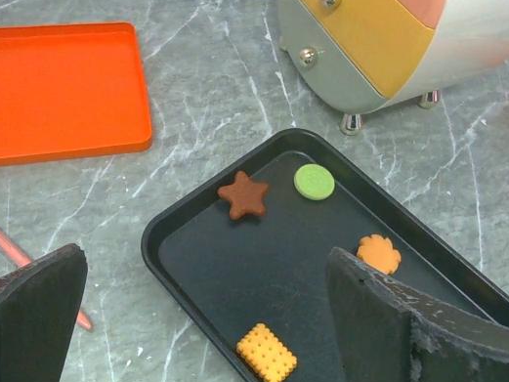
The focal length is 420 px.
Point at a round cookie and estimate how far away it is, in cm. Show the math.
Position in the image: (312, 178)
Edge pixels: (294, 181), (334, 181)
Apparent span = 334 − 294 = 40 px
Real span ≈ 4.5 cm
Distance = focal length × real span / apparent span = 420 × 4.5 / 40 = 47.2 cm
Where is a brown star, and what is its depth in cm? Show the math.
Position in the image: (246, 192)
Edge pixels: (219, 195), (264, 195)
Apparent span = 264 − 219 = 45 px
Real span ≈ 4.6 cm
Distance = focal length × real span / apparent span = 420 × 4.6 / 45 = 42.9 cm
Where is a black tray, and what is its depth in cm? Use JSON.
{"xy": [240, 269], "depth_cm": 40.7}
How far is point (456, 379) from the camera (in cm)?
6.6
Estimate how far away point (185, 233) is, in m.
0.42
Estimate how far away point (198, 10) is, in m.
0.60
